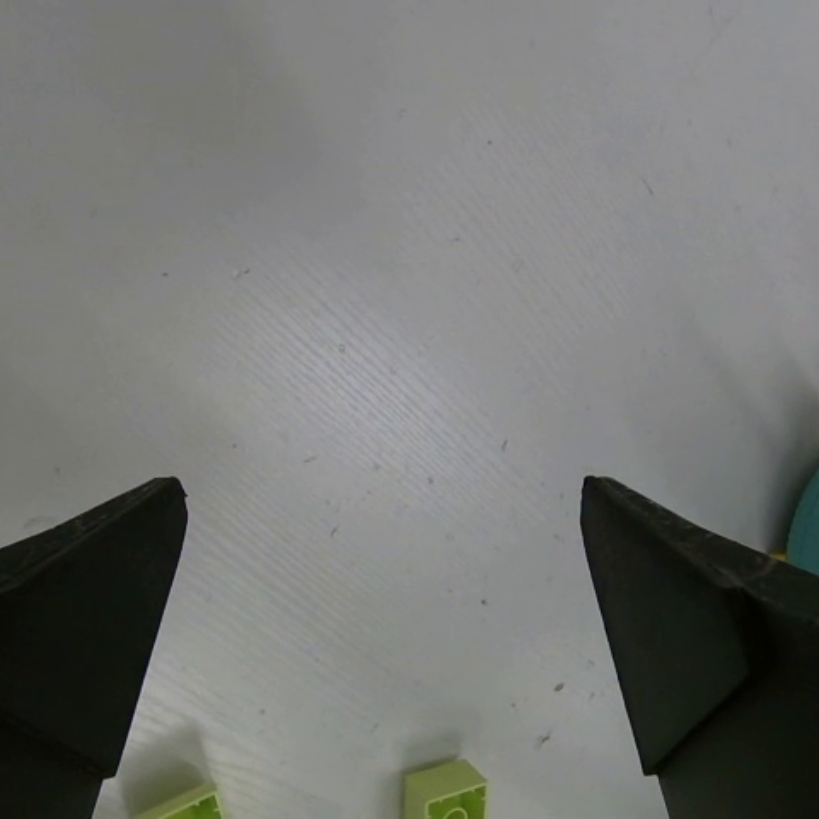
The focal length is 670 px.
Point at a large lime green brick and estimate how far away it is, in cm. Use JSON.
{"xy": [446, 792], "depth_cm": 28.4}
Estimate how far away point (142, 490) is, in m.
0.134
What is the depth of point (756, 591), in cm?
8.1
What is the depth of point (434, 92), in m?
0.269
